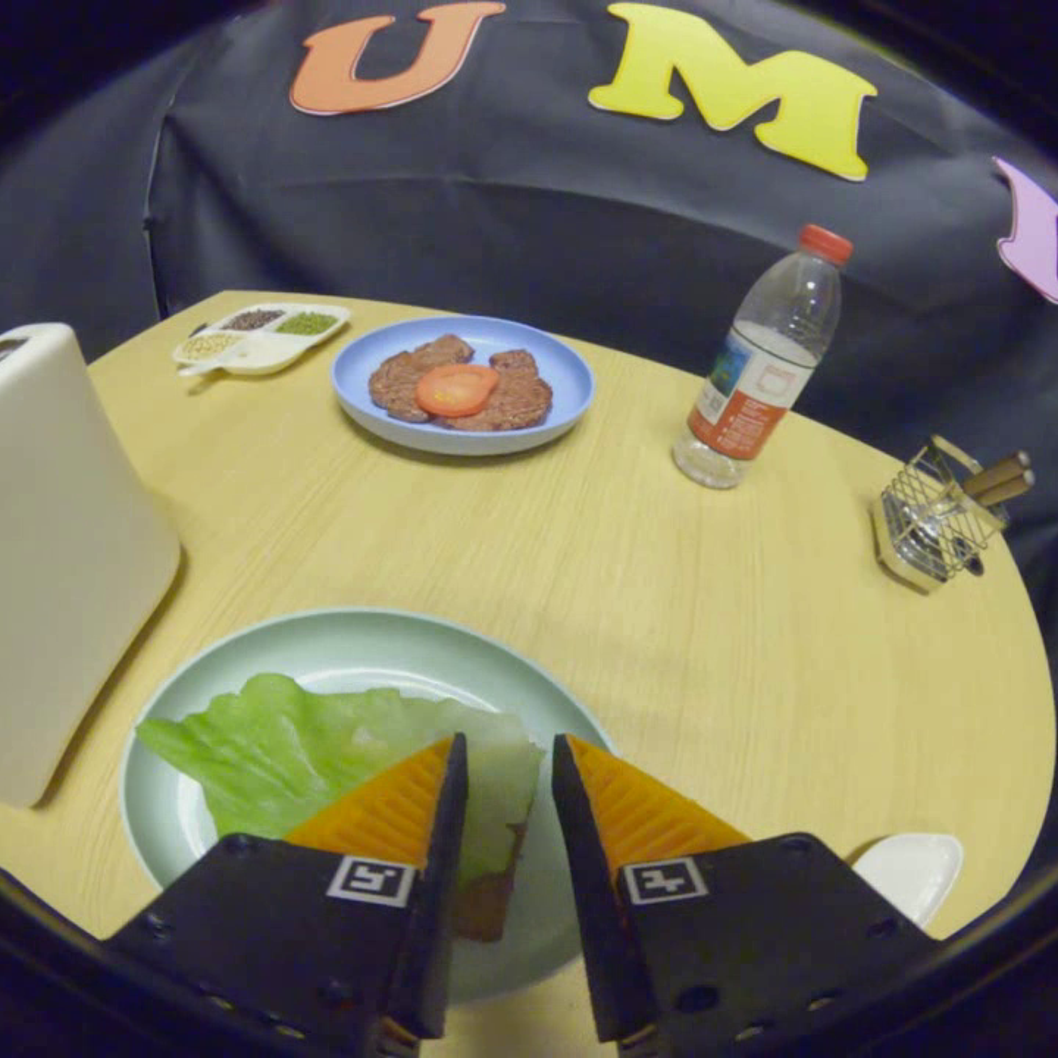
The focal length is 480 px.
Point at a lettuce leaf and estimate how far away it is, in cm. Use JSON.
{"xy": [269, 748], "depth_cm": 13.8}
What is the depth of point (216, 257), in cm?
52.2
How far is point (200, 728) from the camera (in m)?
0.136
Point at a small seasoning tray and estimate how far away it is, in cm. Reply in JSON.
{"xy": [260, 337], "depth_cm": 37.1}
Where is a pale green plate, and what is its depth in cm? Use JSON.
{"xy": [388, 638], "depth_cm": 19.2}
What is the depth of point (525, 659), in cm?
18.4
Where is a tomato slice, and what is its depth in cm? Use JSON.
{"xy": [454, 390], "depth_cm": 32.5}
